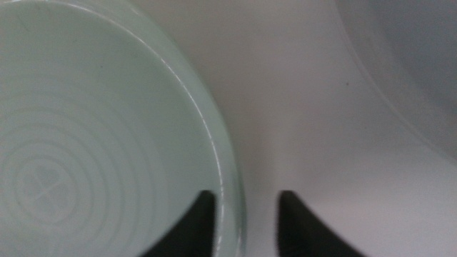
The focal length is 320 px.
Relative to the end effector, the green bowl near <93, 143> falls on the left.
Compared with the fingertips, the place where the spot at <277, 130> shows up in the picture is higher.
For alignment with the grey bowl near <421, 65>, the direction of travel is right.
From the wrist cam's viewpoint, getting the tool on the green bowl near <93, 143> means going up.
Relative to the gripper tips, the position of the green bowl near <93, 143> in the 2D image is higher.
